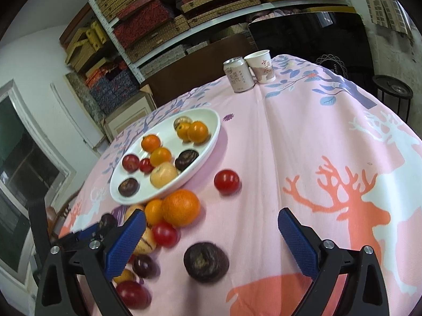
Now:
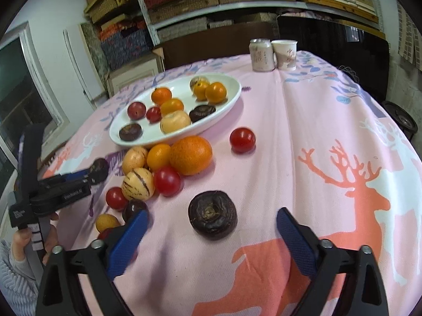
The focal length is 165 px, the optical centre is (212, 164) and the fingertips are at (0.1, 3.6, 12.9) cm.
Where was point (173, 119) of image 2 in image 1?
[159, 174]
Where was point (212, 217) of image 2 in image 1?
[203, 267]
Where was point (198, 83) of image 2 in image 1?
[180, 125]
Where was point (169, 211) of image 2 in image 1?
[172, 259]
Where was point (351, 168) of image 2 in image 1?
[343, 184]
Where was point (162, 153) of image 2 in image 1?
[155, 210]
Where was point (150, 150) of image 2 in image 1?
[146, 206]
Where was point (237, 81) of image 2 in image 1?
[215, 114]
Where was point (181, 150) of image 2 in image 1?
[169, 209]
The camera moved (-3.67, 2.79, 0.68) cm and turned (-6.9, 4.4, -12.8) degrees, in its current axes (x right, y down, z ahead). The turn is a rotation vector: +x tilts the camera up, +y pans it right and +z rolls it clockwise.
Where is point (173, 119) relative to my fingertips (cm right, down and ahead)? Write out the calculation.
Same point in image 1: (159, 174)
Lens distortion: small
Corrected for the turn = (159, 174) rotated by (6.9, -4.4, 12.8) degrees = (146, 140)
Shift in x = 146 − 173 = -27 px
Pixels from centre = 146 − 212 = -66 px
Depth = (focal length × move right − pixels from centre × move ahead) ÷ shift = (165 × (-3.67) − (-66) × 0.68) ÷ (-27) = (-605.55 − (-44.88)) ÷ (-27) = -560.67 ÷ (-27) = 20.8 cm
Right of the camera ≈ -5.3 cm
Down from the camera ≈ -5.9 cm
Offset = (right, down, depth) − fingertips = (-5.3, -5.9, 20.8) − (0.1, 3.6, 12.9) = (-5.4, -9.5, 7.9) cm
Would the fingertips close on that exact spot? no
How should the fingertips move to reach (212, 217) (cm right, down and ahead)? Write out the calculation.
Same point in image 1: (203, 267)
Lens distortion: too large to triangulate
Depth ≈ 12.7 cm
Right of the camera ≈ -0.1 cm
Down from the camera ≈ 4.3 cm
Offset = (right, down, depth) − fingertips = (-0.1, 4.3, 12.7) − (0.1, 3.6, 12.9) = (-0.2, 0.7, -0.2) cm
Would the fingertips close on that exact spot? yes
